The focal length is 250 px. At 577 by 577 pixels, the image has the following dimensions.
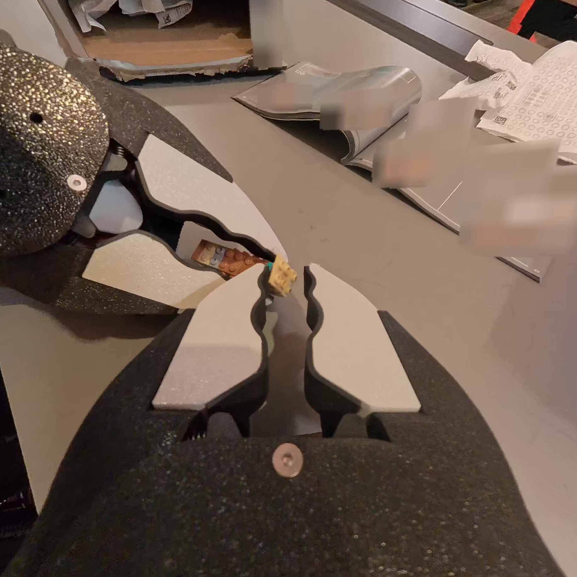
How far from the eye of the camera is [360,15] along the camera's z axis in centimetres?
41.3

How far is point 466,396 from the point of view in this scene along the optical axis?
6.7cm

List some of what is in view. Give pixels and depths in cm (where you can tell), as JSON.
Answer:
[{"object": "grey table", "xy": [344, 228], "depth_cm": 21.4}, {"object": "open booklet", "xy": [344, 87]}, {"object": "torn cardboard box", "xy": [168, 46], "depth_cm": 33.2}, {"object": "tan brick", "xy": [281, 278], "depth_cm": 14.3}]

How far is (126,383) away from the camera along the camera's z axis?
68 millimetres

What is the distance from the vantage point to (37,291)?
0.096 metres

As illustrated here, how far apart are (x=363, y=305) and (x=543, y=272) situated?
0.202 metres

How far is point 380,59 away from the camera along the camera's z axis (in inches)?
13.74

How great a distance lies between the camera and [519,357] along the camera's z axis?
0.565 ft

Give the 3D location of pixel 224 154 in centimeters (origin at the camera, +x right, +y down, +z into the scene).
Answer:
(-6.3, -13.3, 24.7)

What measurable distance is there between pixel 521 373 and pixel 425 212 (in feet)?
0.455

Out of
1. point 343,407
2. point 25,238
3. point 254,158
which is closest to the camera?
point 343,407

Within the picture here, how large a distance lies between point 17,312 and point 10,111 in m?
0.140

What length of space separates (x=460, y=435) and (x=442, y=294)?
0.156 m

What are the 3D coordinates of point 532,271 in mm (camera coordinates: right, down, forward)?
(191, -14, 199)

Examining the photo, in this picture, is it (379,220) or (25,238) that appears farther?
(379,220)

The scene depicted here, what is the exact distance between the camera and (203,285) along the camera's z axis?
0.418 ft

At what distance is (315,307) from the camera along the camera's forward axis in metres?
0.098
